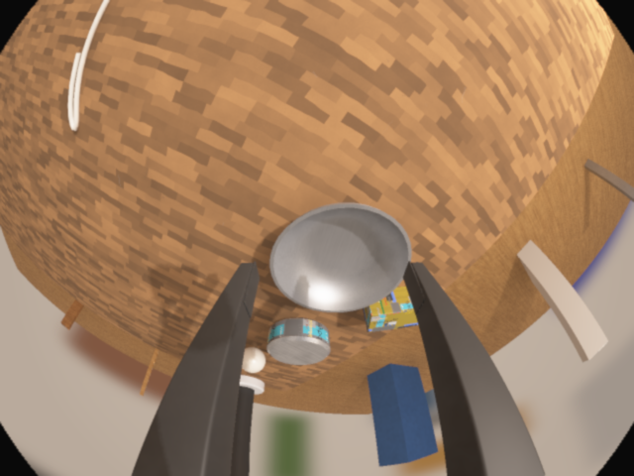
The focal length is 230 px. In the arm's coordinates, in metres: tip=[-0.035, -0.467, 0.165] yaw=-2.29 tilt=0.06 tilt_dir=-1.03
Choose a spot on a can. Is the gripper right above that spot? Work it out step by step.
Can: at (298, 341)
Where the gripper would land: (326, 210)
Offset right in the image ~ -0.029 m
Offset up in the image ~ -0.165 m
Image right, in the arm's axes = (cos(yaw), sin(yaw)) = (cos(-2.29), sin(-2.29)) = (-0.659, -0.752)
Image up, in the arm's axes = (-sin(yaw), cos(yaw)) = (0.752, -0.659)
Move = offset right * image right + offset up * image up = -0.029 * (-0.659, -0.752) + (-0.165) * (0.752, -0.659) = (-0.105, 0.131) m
New position = tip + move = (-0.035, -0.467) + (-0.105, 0.131) = (-0.140, -0.336) m
Length of the move = sqrt((-0.105)**2 + 0.131**2) = 0.168 m
Lined up (within 0.02 m)? 0.168 >= 0.02, so no
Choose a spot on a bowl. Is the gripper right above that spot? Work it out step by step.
Bowl: at (340, 257)
Where the gripper would land: (326, 210)
Offset right in the image ~ 0.016 m
Offset up in the image ~ -0.058 m
Image right, in the arm's axes = (cos(yaw), sin(yaw)) = (cos(-2.29), sin(-2.29)) = (-0.659, -0.752)
Image up, in the arm's axes = (-sin(yaw), cos(yaw)) = (0.752, -0.659)
Move = offset right * image right + offset up * image up = 0.016 * (-0.659, -0.752) + (-0.058) * (0.752, -0.659) = (-0.054, 0.026) m
New position = tip + move = (-0.035, -0.467) + (-0.054, 0.026) = (-0.089, -0.441) m
Length of the move = sqrt((-0.054)**2 + 0.026**2) = 0.060 m
Lined up (within 0.02 m)? 0.060 >= 0.02, so no
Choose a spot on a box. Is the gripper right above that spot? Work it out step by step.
Box: at (390, 312)
Where the gripper would land: (326, 210)
Offset right in the image ~ 0.071 m
Offset up in the image ~ -0.110 m
Image right, in the arm's axes = (cos(yaw), sin(yaw)) = (cos(-2.29), sin(-2.29)) = (-0.659, -0.752)
Image up, in the arm's axes = (-sin(yaw), cos(yaw)) = (0.752, -0.659)
Move = offset right * image right + offset up * image up = 0.071 * (-0.659, -0.752) + (-0.110) * (0.752, -0.659) = (-0.130, 0.019) m
New position = tip + move = (-0.035, -0.467) + (-0.130, 0.019) = (-0.165, -0.448) m
Length of the move = sqrt((-0.130)**2 + 0.019**2) = 0.131 m
Lined up (within 0.02 m)? 0.131 >= 0.02, so no
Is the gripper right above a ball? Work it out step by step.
Ball: at (253, 360)
Where the gripper would land: (326, 210)
Offset right in the image ~ -0.102 m
Offset up in the image ~ -0.240 m
Image right, in the arm's axes = (cos(yaw), sin(yaw)) = (cos(-2.29), sin(-2.29)) = (-0.659, -0.752)
Image up, in the arm's axes = (-sin(yaw), cos(yaw)) = (0.752, -0.659)
Move = offset right * image right + offset up * image up = -0.102 * (-0.659, -0.752) + (-0.240) * (0.752, -0.659) = (-0.113, 0.235) m
New position = tip + move = (-0.035, -0.467) + (-0.113, 0.235) = (-0.148, -0.232) m
Length of the move = sqrt((-0.113)**2 + 0.235**2) = 0.261 m
Lined up (within 0.02 m)? 0.261 >= 0.02, so no
